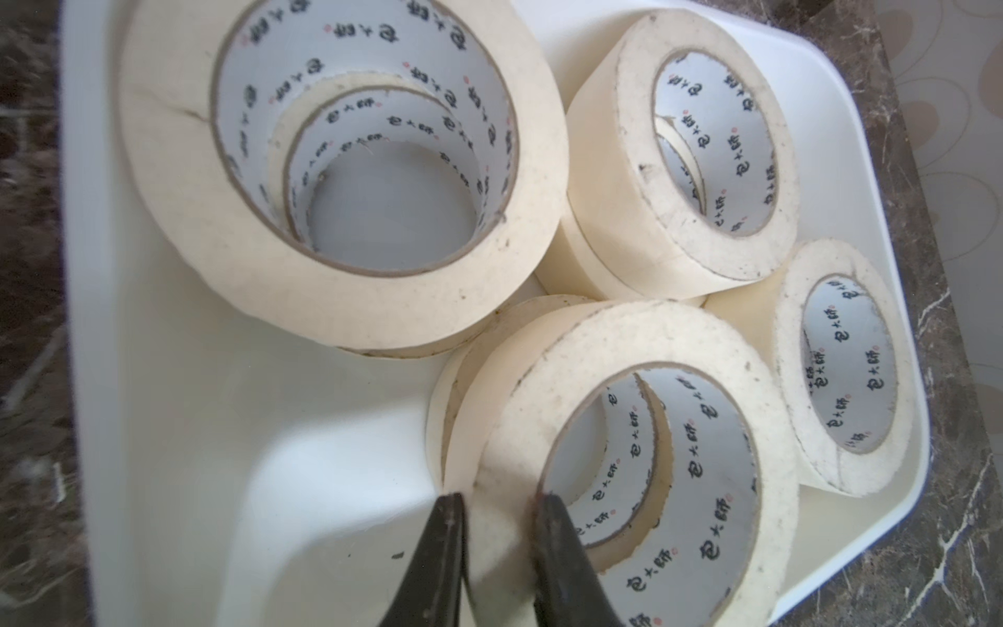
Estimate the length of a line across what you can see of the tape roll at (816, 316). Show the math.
True size ≈ 11.3 cm
Edges: (781, 269), (893, 475)
Size in the image = √((893 − 781)² + (475 − 269)²) = 234 px
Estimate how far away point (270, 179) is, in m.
0.119
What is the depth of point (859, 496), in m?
0.161
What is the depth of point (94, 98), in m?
0.082
